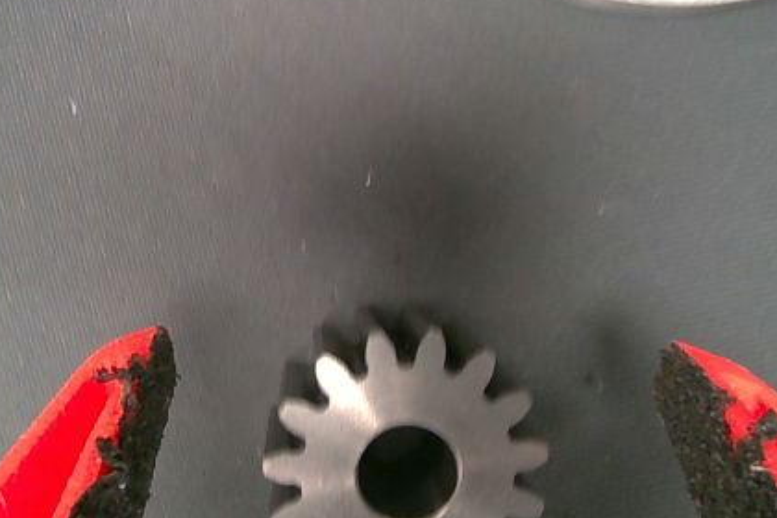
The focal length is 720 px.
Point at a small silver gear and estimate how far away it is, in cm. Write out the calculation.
Pixel: (419, 396)
Edge pixels: (265, 471), (522, 471)
Size in the image = 522 - 265 = 257 px
Actual size ≈ 3.7 cm
Distance from the camera = focal length × actual size / size in the image = 720 × 3.7 / 257 = 10.4 cm
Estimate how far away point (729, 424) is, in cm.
8.1
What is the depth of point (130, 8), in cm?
12.5
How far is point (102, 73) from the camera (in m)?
0.125
